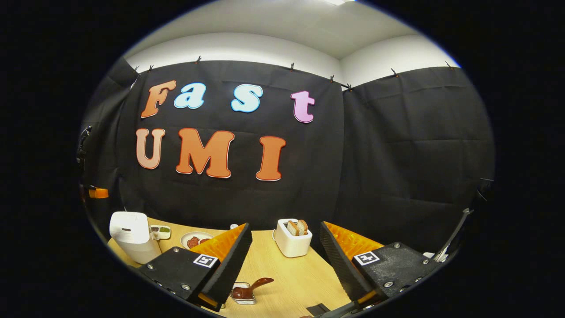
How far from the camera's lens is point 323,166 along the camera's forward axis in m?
1.007

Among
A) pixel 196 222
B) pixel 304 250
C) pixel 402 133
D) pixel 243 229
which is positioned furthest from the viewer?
pixel 196 222

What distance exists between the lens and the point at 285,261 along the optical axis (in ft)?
1.600

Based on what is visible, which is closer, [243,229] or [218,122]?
[243,229]

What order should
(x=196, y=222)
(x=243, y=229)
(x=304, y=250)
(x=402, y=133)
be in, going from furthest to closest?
(x=196, y=222), (x=402, y=133), (x=304, y=250), (x=243, y=229)

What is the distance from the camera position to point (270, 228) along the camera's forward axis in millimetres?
894

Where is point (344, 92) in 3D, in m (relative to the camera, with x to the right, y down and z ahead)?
(0.572, -0.748, 1.124)

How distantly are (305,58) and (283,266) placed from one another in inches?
85.03

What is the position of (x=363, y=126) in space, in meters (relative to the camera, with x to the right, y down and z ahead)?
(0.602, -0.301, 0.923)

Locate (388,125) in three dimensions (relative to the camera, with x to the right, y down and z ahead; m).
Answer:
(0.703, -0.276, 0.740)

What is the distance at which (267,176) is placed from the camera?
0.880m

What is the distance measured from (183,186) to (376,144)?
1302mm

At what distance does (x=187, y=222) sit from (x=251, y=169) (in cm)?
63.6

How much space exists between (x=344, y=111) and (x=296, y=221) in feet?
3.429

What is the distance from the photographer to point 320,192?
1.006 m

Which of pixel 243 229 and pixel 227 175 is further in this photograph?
pixel 227 175

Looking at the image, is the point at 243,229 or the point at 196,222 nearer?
the point at 243,229

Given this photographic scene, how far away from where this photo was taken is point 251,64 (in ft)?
2.658

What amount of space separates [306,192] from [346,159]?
1.407 feet

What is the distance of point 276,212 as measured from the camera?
907 mm

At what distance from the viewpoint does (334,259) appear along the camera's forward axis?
0.286ft

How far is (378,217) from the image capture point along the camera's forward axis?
0.684 m

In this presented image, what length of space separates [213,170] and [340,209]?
942mm
